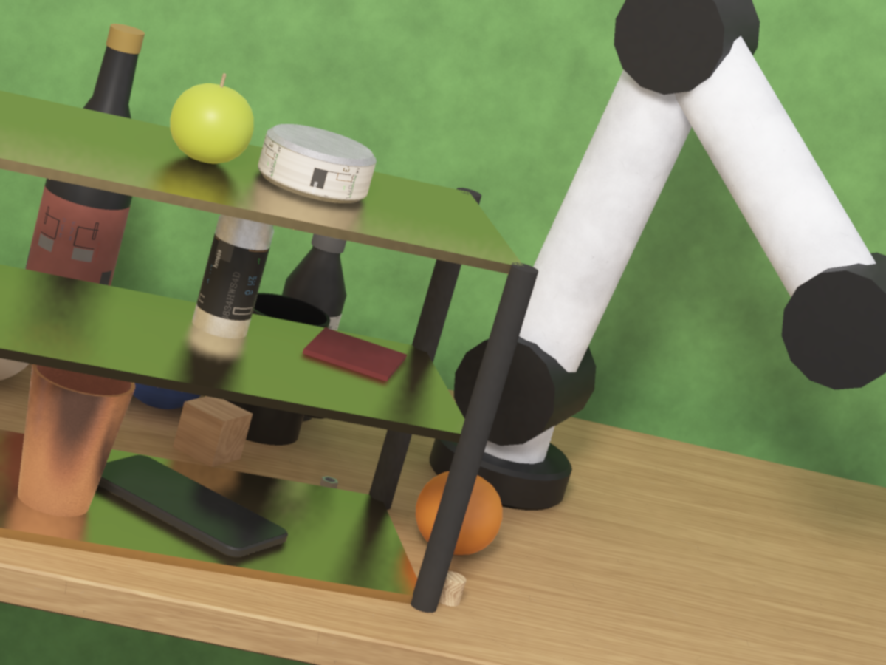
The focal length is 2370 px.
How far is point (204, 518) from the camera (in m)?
1.82
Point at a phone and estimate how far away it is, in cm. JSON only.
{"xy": [190, 506], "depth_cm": 183.4}
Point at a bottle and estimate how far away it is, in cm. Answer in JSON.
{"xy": [232, 277], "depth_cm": 181.6}
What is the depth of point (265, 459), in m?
2.02
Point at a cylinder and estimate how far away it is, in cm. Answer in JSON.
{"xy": [452, 589], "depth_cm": 182.6}
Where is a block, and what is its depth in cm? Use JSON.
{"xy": [212, 431], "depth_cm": 196.1}
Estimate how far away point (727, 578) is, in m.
2.05
